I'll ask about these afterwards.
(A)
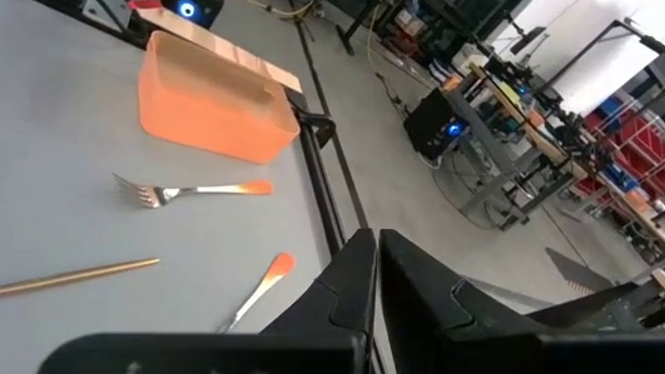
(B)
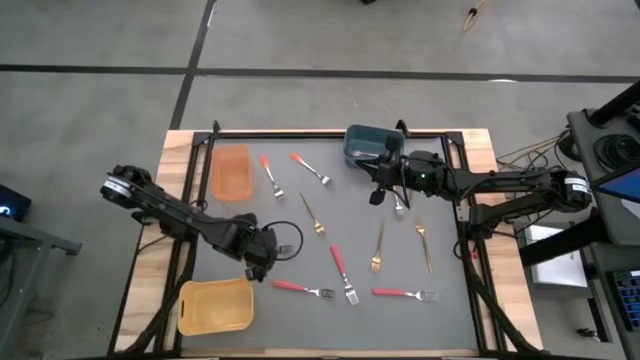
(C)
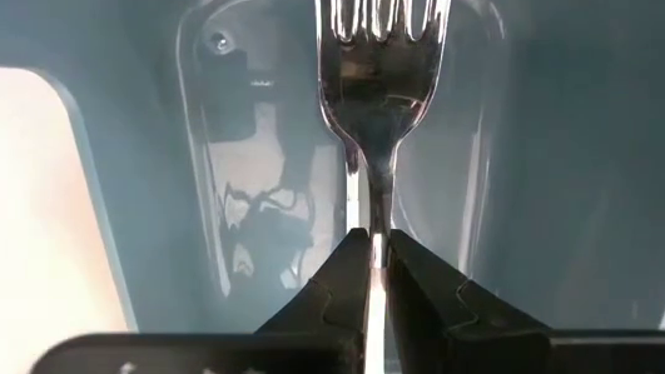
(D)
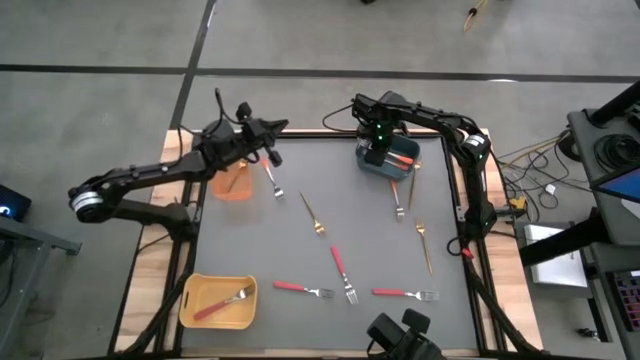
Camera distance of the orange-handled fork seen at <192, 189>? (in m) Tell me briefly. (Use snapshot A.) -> Estimated at 0.4 metres.
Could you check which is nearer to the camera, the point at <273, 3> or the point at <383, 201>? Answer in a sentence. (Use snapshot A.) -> That's the point at <383, 201>.
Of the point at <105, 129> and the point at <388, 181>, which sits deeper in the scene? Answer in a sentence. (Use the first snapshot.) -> It would be the point at <388, 181>.
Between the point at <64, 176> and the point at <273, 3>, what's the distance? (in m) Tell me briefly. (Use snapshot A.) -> Straight line: 4.2 metres.
